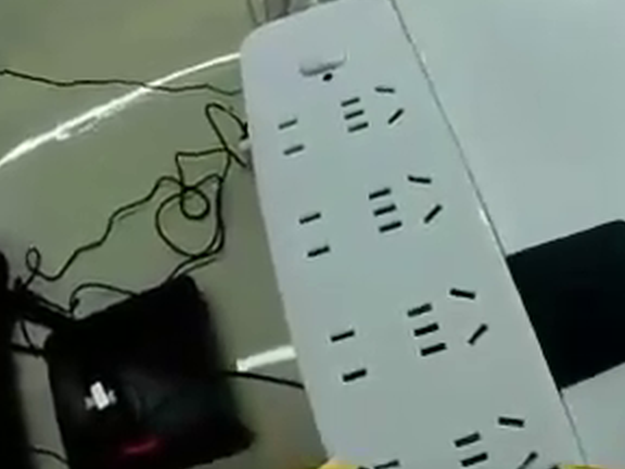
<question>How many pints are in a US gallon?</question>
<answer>Eight pints</answer>
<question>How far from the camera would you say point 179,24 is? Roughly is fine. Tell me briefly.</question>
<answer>The range from the camera to point 179,24 is 1367 mm.</answer>
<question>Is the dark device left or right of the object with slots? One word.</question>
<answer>Left</answer>
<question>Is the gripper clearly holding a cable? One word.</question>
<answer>No</answer>
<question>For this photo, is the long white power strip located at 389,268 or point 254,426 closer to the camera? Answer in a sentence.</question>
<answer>Comparing how far the long white power strip located at 389,268 and point 254,426 are from the camera, the nearer is the long white power strip located at 389,268.</answer>
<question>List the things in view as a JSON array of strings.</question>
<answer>["white power strip", "black box-like device", "thin black cables", "black rectangular patch", "white surface", "yellow tips at the bottom edge"]</answer>
